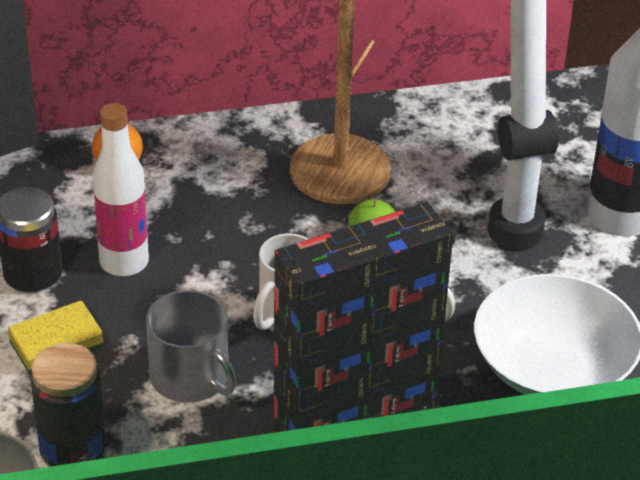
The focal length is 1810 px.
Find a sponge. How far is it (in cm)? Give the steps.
Position in the image: (55, 331)
Edges: (15, 351), (95, 321)
Span in pixels = √((95 - 15)² + (351 - 321)²) = 85 px
Real span ≈ 9.7 cm
Distance = focal length × real span / span in pixels = 1810 × 9.7 / 85 = 206.6 cm
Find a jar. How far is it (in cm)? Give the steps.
Position in the image: (29, 239)
Edges: (23, 187), (34, 291)
Span in pixels = √((34 - 23)² + (291 - 187)²) = 105 px
Real span ≈ 12.7 cm
Distance = focal length × real span / span in pixels = 1810 × 12.7 / 105 = 218.9 cm
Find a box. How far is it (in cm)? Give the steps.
Position in the image: (361, 320)
Edges: (274, 316), (444, 318)
Span in pixels = √((444 - 274)² + (318 - 316)²) = 170 px
Real span ≈ 18.7 cm
Distance = focal length × real span / span in pixels = 1810 × 18.7 / 170 = 199.1 cm
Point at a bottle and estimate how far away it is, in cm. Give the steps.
Position in the image: (119, 198)
Edges: (94, 191), (144, 187)
Span in pixels = √((144 - 94)² + (191 - 187)²) = 50 px
Real span ≈ 5.8 cm
Distance = focal length × real span / span in pixels = 1810 × 5.8 / 50 = 210.0 cm
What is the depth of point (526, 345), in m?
2.112
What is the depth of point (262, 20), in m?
2.652
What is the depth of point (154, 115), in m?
2.728
